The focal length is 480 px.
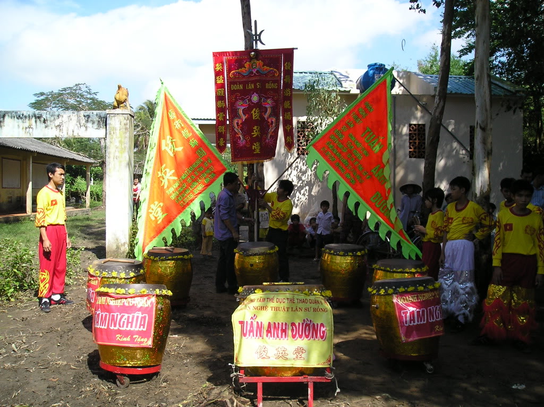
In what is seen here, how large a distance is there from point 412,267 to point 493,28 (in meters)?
13.0

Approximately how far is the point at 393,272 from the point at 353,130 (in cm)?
181

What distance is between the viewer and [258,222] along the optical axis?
7680 mm

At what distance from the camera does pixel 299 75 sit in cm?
1503

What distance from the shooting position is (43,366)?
456 cm

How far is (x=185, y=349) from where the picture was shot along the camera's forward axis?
5023mm

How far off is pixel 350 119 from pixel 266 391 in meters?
3.41

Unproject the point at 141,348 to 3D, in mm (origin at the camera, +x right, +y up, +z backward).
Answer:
(-1092, -1211, -3973)

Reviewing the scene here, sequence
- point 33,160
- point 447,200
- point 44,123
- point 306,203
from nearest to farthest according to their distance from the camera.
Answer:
point 447,200
point 44,123
point 306,203
point 33,160

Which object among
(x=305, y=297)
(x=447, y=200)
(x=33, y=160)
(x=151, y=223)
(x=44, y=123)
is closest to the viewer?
(x=305, y=297)

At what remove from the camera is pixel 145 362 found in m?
4.02

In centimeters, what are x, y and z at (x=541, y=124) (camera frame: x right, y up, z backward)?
(1061, 311, -1880)

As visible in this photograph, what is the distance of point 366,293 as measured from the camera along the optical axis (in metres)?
7.73

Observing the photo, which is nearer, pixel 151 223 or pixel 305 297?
pixel 305 297

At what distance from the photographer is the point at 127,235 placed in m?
9.18

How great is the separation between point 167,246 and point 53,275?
158 centimetres

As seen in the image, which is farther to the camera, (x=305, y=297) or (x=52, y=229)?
(x=52, y=229)

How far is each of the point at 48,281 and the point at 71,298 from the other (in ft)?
2.79

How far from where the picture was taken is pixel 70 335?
18.0 feet

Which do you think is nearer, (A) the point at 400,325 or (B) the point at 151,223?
(A) the point at 400,325

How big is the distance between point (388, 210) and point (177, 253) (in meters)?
2.83

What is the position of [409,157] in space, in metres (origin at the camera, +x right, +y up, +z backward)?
(4.24, 1.42, -14.72)

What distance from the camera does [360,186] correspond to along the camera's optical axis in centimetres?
575
